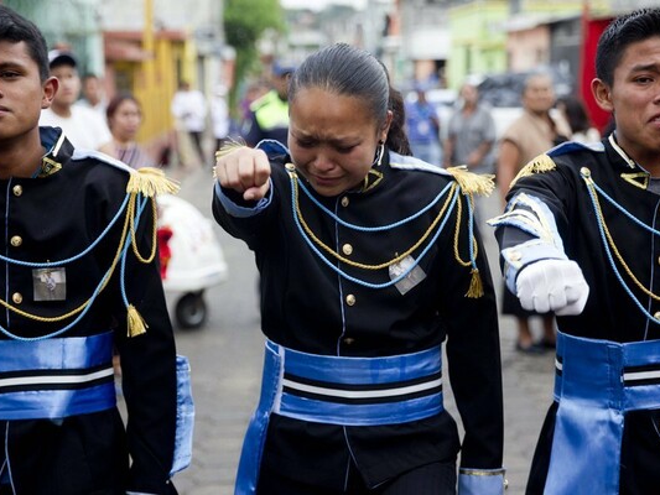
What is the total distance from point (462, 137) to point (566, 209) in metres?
8.79

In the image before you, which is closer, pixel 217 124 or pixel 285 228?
pixel 285 228

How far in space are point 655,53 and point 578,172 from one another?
1.16 ft

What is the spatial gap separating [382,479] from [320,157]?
32.1 inches

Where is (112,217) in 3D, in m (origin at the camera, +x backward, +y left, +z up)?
(-3.05, 0.55, 0.08)

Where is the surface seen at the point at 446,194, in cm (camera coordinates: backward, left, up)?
(-321, -31, 14)

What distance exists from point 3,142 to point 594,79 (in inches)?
61.2

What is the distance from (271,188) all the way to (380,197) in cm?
31

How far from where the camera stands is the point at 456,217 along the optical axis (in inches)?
126

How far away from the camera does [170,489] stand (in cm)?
307

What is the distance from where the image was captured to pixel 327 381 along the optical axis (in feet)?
10.0

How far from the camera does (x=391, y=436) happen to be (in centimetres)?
305

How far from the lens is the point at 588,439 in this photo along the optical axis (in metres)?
3.00

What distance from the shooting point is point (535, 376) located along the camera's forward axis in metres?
7.44

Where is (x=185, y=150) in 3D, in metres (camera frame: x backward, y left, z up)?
(-28.48, 3.42, 2.29)

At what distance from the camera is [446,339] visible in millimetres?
3266

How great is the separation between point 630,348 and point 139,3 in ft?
109

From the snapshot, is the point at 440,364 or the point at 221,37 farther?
the point at 221,37

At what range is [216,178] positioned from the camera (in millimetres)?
2937

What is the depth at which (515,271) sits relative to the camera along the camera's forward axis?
2.54 m

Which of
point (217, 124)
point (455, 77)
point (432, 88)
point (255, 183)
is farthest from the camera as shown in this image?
point (455, 77)

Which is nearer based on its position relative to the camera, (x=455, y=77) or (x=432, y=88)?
(x=432, y=88)

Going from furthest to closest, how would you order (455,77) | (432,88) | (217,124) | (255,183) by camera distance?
(455,77) > (432,88) > (217,124) > (255,183)
